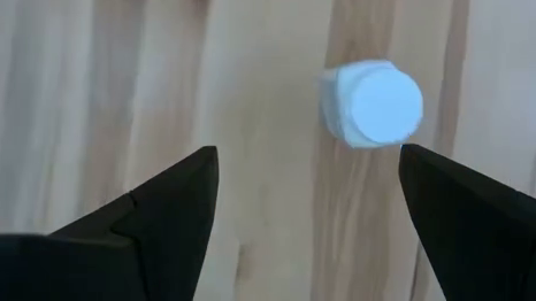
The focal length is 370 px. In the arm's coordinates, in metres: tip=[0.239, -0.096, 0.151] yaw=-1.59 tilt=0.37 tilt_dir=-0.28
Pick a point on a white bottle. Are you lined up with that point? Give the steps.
White bottle: at (369, 93)
Where the gripper would land: (267, 127)
Gap right in the image ≈ 0.048 m
Gap up in the image ≈ 0.023 m
Image right, in the arm's axes = (cos(yaw), sin(yaw)) = (cos(-1.59), sin(-1.59)) = (-0.019, -1.000)
Image up, in the arm's axes = (-sin(yaw), cos(yaw)) = (1.000, -0.019)
Move = gap right * image right + gap up * image up = 0.048 * (-0.019, -1.000) + 0.023 * (1.000, -0.019) = (0.022, -0.048) m
Target = tip + move = (0.239, -0.096) + (0.022, -0.048) = (0.261, -0.144) m
Length of the move = sqrt(0.022^2 + (-0.048)^2) = 0.053 m
Lined up (within 0.02 m)? 0.053 >= 0.02, so no
